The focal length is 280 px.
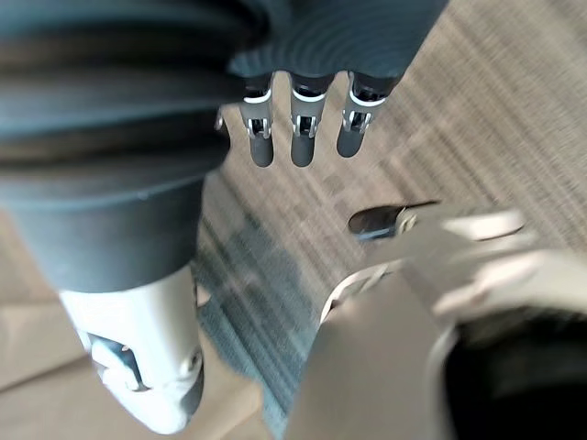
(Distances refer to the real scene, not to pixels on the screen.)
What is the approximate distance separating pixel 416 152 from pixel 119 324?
0.614 metres

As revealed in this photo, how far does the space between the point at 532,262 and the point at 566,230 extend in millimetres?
569

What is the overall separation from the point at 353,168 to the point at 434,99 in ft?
0.656

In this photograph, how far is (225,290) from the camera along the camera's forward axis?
2.361ft

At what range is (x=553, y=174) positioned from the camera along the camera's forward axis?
502 millimetres

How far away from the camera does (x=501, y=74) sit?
0.512 meters

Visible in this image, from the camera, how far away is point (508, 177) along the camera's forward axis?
523mm

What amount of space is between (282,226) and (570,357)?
0.577m

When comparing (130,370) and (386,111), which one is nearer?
(130,370)

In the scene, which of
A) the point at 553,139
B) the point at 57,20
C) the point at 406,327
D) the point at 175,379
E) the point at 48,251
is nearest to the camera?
the point at 57,20

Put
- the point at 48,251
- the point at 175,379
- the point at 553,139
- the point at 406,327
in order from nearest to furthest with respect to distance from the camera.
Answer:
the point at 48,251 < the point at 175,379 < the point at 406,327 < the point at 553,139

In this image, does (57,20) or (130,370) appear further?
(130,370)

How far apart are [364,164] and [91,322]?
601 millimetres

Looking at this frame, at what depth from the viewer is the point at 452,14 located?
20.84 inches

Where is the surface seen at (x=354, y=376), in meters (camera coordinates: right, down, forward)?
(0.025, 0.054, 0.103)

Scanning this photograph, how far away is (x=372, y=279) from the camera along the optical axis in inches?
5.35

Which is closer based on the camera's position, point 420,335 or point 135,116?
point 135,116

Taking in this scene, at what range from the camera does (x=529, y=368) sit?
0.354ft

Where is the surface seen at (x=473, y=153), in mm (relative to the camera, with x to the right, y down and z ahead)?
(364, -150, 537)

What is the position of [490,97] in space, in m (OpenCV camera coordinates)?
(0.386, -0.252, 0.521)

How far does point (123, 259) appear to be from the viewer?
61 mm

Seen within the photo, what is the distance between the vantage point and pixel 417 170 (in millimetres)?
568

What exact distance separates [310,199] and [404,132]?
23.9 centimetres
